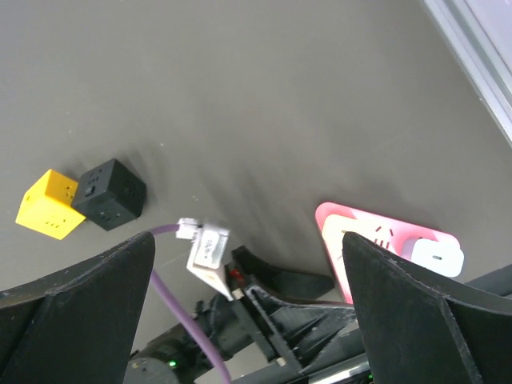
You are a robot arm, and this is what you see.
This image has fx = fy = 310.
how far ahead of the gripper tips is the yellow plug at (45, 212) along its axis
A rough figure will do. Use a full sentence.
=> In the gripper's forward direction, the gap from the tips to the yellow plug at (45, 212) measures 0.16 m.
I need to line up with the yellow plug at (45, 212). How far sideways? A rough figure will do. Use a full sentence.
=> For the fingers to line up with the yellow plug at (45, 212), the hand should shift 0.26 m left.
